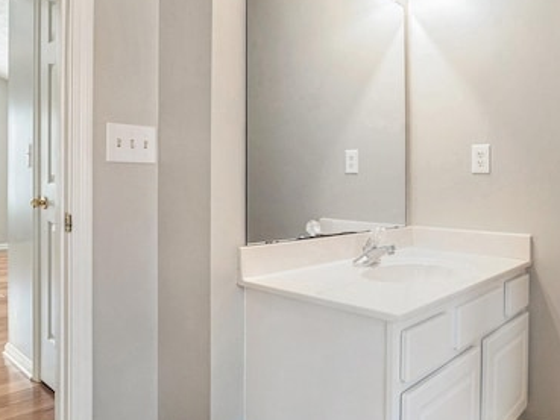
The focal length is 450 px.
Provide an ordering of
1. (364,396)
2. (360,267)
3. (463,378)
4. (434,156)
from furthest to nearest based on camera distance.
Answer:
(434,156), (360,267), (463,378), (364,396)

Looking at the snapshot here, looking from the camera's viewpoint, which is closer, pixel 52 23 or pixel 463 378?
pixel 463 378

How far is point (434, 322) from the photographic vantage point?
1.22 metres

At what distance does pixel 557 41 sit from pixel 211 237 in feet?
4.93

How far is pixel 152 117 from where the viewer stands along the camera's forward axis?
156cm

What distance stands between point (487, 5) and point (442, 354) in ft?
4.77

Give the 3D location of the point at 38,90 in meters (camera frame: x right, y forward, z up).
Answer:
(-1.26, 2.39, 0.63)

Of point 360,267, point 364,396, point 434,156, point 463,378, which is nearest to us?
point 364,396

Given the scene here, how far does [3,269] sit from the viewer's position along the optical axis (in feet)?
18.0

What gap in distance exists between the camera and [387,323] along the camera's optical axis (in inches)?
42.8

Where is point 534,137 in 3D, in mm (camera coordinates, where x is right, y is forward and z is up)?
(1025, 1714, 292)

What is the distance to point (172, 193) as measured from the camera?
1507 millimetres

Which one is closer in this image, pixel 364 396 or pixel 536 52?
pixel 364 396

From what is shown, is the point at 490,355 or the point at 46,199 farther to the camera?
the point at 46,199

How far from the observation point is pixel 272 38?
1.54 meters

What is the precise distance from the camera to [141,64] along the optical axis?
152 centimetres

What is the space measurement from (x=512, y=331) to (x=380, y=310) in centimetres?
85

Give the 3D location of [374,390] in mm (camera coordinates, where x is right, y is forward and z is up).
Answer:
(235, 1120, -443)

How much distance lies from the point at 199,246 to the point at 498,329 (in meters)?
1.08

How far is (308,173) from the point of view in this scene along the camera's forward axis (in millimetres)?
1716

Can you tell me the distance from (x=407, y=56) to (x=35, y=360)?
2476 millimetres

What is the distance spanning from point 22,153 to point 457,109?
2.37m

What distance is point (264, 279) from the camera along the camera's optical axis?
145cm
